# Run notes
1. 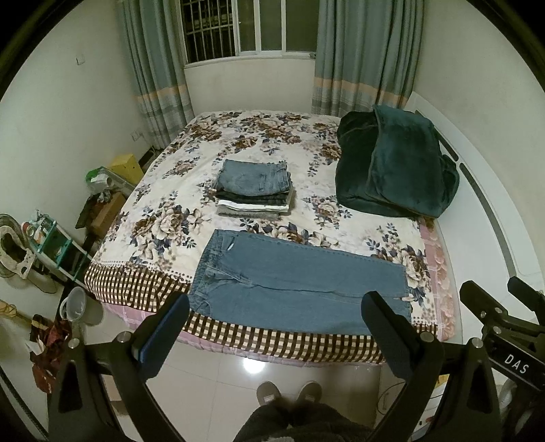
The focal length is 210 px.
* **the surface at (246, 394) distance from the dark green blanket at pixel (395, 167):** 127.0 centimetres
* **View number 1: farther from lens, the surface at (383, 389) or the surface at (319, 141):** the surface at (319, 141)
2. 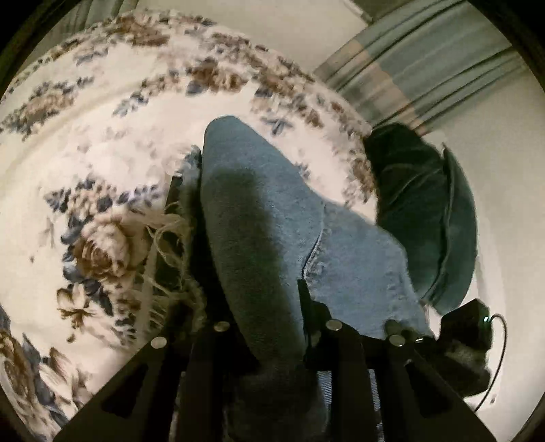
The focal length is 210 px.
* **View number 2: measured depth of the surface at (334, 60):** 77.2 centimetres
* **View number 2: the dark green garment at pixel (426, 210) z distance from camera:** 46.9 centimetres
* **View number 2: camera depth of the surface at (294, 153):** 41.1 centimetres
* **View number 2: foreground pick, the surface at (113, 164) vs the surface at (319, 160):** the surface at (113, 164)
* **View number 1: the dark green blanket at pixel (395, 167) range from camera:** 75.0 centimetres
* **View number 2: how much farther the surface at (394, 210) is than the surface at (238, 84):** 14.6 centimetres
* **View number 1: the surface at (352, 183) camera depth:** 84.7 centimetres
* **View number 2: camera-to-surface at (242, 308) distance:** 9.1 centimetres
